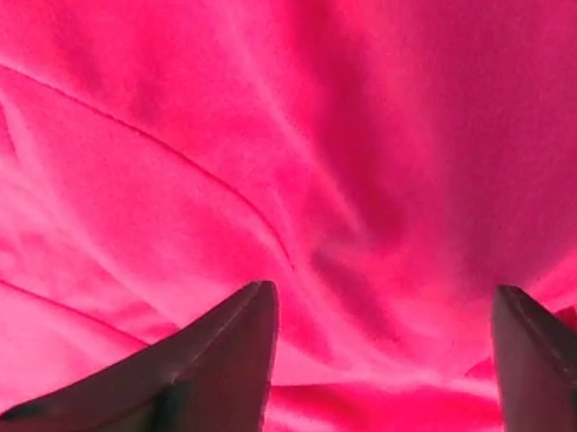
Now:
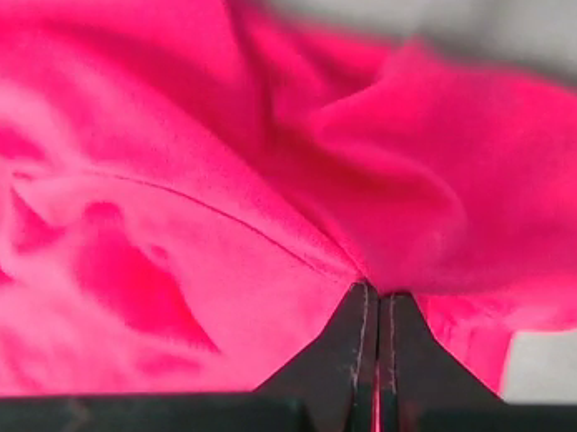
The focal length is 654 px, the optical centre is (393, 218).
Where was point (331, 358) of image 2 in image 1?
on the gripper
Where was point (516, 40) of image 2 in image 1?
out of view
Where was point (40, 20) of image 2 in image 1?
out of view
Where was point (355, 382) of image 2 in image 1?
on the gripper
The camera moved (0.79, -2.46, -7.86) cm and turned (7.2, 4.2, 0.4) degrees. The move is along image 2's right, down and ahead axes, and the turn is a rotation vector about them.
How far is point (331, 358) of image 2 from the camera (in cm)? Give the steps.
Same point in image 1: it moves with the camera, so can't triangulate
Depth by eye ≈ 9.7 cm
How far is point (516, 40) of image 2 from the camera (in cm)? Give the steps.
Same point in image 1: out of view, so can't triangulate
Depth by eye ≈ 21.1 cm
